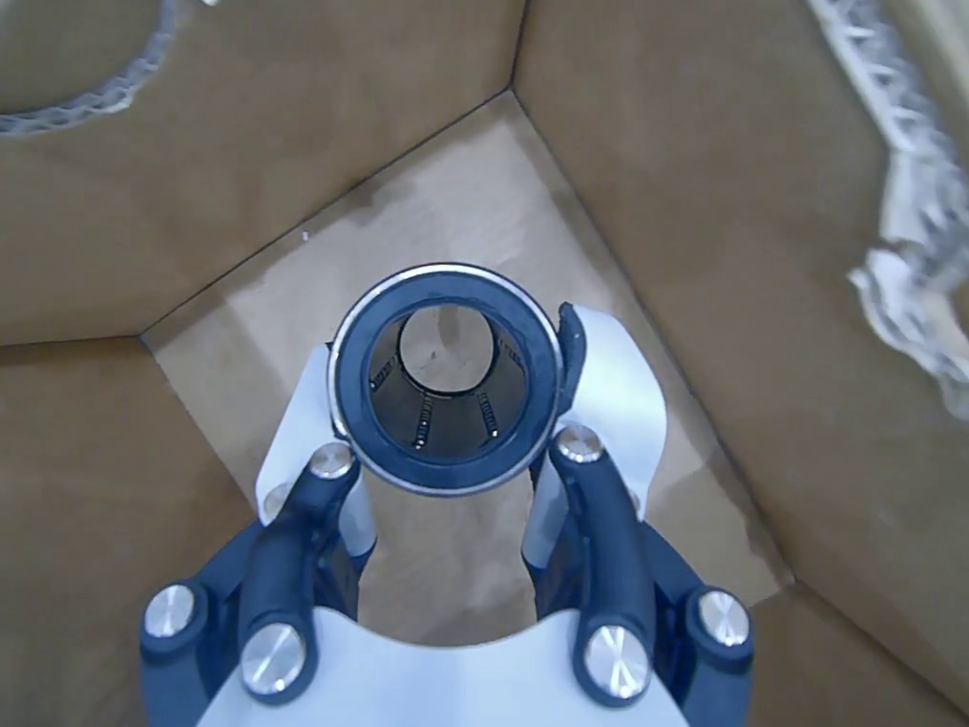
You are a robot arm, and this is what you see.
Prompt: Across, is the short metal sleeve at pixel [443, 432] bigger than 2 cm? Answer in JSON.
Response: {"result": true}

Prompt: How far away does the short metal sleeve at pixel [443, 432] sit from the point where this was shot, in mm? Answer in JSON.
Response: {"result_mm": 110}

